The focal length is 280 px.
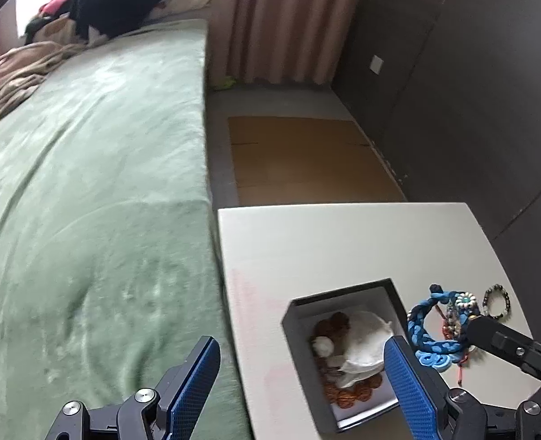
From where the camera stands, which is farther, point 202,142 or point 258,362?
point 202,142

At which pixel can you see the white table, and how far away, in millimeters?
(321,241), 330 millimeters

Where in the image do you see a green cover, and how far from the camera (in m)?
[73,223], 0.306 m

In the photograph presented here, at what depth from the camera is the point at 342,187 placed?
1063 mm

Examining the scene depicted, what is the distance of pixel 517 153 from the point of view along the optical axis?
1.774 feet

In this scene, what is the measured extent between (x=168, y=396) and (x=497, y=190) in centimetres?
91.4

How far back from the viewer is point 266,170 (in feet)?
3.52

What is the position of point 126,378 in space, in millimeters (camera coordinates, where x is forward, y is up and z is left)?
(202, -139, 140)

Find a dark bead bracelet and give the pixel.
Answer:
[498,301]

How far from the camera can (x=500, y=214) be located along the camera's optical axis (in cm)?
61.7

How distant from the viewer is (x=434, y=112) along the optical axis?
0.86 meters

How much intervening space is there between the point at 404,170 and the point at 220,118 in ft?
2.90

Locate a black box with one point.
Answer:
(298, 318)

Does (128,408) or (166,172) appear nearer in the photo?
(128,408)

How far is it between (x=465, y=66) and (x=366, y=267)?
886mm

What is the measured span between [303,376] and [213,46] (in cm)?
147.9

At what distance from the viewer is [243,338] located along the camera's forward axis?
0.24 m

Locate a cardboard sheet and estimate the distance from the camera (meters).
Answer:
(311, 156), 1.165 meters

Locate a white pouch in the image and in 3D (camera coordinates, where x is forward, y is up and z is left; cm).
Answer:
(366,336), at (22.2, -10.4, -8.6)

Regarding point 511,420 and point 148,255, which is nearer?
point 511,420

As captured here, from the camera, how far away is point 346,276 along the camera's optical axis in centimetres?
30.3

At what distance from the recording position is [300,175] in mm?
1076

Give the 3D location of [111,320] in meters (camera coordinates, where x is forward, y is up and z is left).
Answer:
(0.237, -0.094, 0.166)
